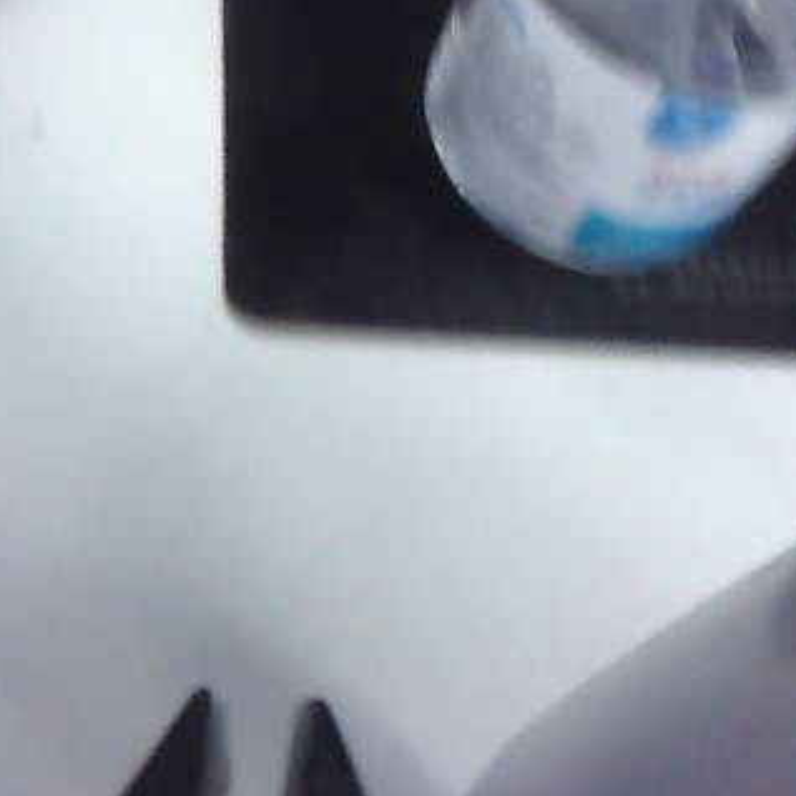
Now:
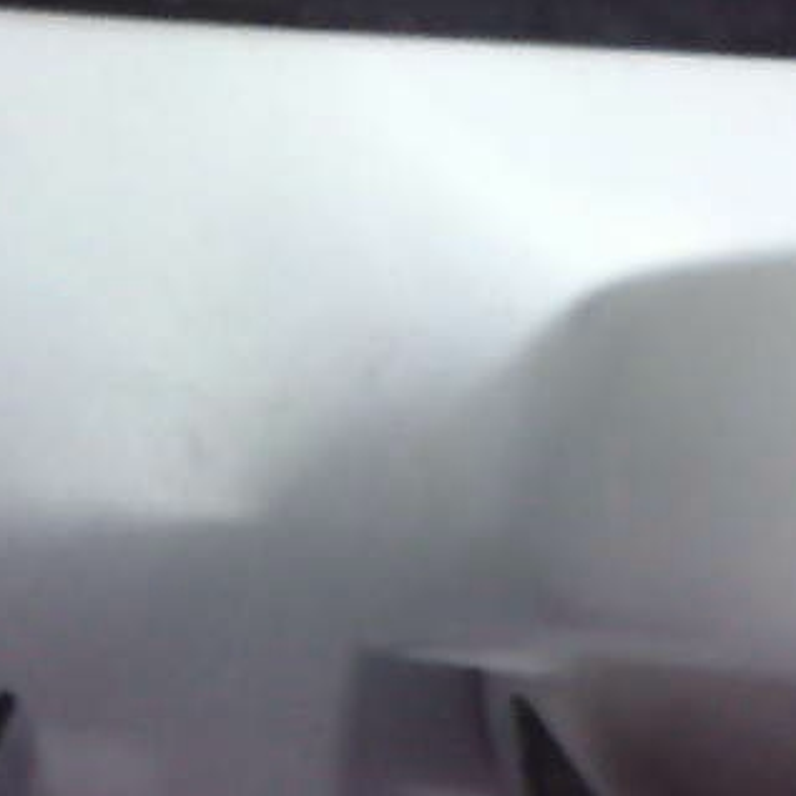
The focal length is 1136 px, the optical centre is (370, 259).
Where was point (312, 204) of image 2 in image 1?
[503, 444]
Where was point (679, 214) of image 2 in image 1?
[723, 457]
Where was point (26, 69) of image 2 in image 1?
[351, 369]
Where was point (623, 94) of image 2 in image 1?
[684, 385]
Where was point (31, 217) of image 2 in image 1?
[356, 446]
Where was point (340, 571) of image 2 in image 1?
[528, 650]
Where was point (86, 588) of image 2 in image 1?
[392, 644]
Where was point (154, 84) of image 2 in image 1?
[415, 377]
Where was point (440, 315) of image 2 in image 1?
[579, 509]
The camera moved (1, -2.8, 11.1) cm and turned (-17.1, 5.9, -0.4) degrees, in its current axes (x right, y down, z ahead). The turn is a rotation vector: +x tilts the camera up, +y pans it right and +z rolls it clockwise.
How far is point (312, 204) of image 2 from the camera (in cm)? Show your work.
Match in image 1: (503, 444)
Lens distortion: small
Corrected for the turn = (503, 444) rotated by (17.1, -5.9, 0.4) degrees = (384, 102)
Parallax in y = 102 − 204 = -102 px
Pixels from centre = 102 − 259 = -157 px
Depth = (focal length × move down − pixels from centre × move ahead) / parallax = (1136 × (-2.8) − (-157) × 11.1) / (-102) = (-3180.8 − (-1742.7)) / (-102) = -1438.1 / (-102) = 14.1 cm
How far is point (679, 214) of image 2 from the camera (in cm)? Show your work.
Match in image 1: (723, 457)
Lens distortion: small
Corrected for the turn = (723, 457) rotated by (17.1, -5.9, 0.4) degrees = (595, 116)
Parallax in y = 116 − 214 = -98 px
Pixels from centre = 116 − 259 = -143 px
Depth = (focal length × move down − pixels from centre × move ahead) / parallax = (1136 × (-2.8) − (-143) × 11.1) / (-98) = (-3180.8 − (-1587.3)) / (-98) = -1593.5 / (-98) = 16.3 cm
